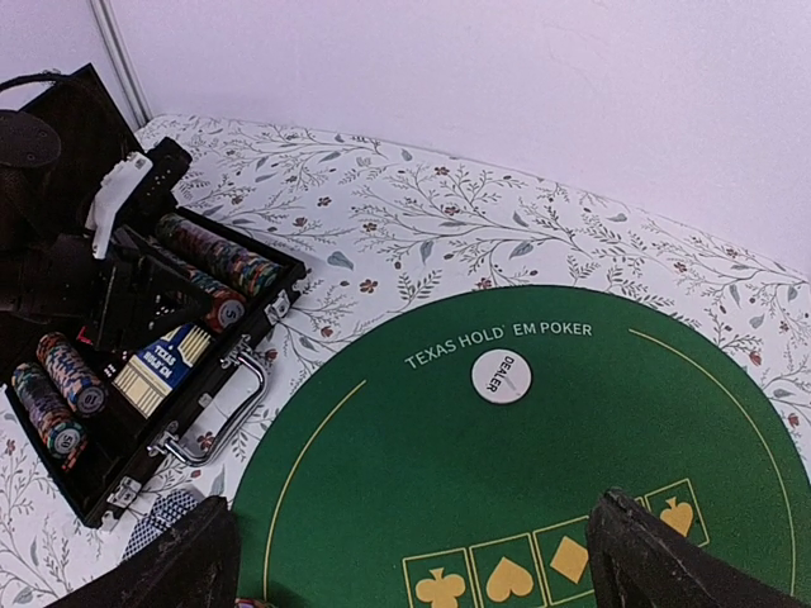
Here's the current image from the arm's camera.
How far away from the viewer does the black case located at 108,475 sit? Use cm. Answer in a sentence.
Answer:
It's roughly 25.4 cm from the lens.
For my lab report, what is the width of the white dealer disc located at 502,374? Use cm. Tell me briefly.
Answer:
About 4.8 cm across.
